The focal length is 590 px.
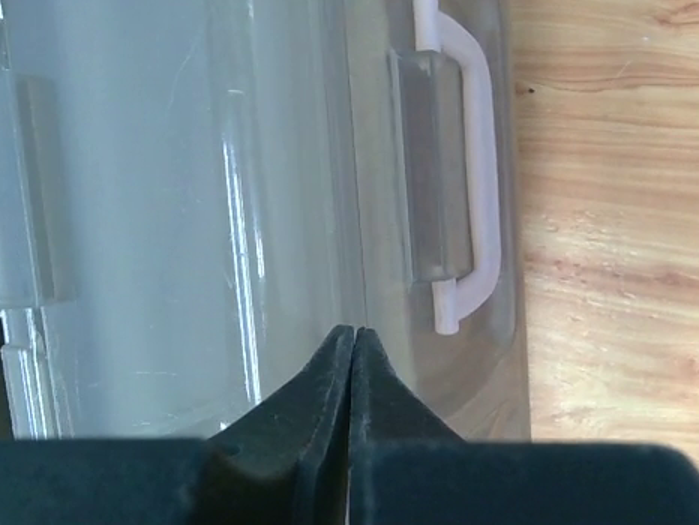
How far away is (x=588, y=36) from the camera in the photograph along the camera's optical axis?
0.371 meters

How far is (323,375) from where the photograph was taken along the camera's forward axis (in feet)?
0.352

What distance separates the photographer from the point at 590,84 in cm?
37.4

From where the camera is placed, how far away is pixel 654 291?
37.5 centimetres

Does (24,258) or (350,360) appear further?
(24,258)

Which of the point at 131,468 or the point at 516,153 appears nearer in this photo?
the point at 131,468

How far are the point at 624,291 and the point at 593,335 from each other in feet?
0.119

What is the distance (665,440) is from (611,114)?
22.2cm

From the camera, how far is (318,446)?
7.6 centimetres

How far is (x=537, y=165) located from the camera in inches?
15.32

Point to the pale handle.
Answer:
(474, 165)

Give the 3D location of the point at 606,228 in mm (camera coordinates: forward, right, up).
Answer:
(380, 172, 23)

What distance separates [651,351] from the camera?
0.380 metres

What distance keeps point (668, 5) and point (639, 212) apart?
0.131 meters

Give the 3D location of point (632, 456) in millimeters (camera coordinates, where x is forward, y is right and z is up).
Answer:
(34, 17, -12)

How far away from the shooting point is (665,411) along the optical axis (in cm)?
38.1

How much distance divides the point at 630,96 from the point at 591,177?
56 millimetres

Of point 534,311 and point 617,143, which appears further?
point 534,311
